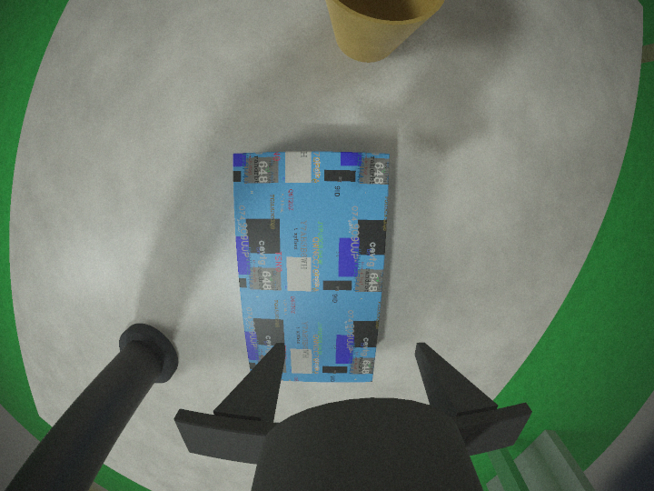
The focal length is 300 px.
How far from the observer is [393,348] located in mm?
335

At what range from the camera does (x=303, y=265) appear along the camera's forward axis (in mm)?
252

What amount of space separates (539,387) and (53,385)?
92.47 inches

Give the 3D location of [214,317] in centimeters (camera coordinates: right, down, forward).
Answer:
(-13.3, 8.5, 32.7)

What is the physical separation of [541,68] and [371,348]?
0.38 meters

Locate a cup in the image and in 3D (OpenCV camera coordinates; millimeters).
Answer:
(374,33), at (33, -146, 167)

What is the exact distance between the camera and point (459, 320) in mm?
326

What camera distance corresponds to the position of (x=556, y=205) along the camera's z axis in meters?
0.29

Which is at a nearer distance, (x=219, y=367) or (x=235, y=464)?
(x=219, y=367)

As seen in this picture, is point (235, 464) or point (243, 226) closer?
point (243, 226)

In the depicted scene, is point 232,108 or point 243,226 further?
point 232,108

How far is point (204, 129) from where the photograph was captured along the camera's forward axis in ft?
0.89

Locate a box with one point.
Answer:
(312, 259)

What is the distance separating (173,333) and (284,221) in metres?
0.23

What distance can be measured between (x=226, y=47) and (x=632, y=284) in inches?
98.64

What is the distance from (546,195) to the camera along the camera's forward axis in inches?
11.18

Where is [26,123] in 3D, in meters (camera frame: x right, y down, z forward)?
(-0.457, -0.186, 0.255)

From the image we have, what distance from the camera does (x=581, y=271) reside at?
123.8cm

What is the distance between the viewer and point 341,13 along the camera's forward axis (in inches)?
6.02
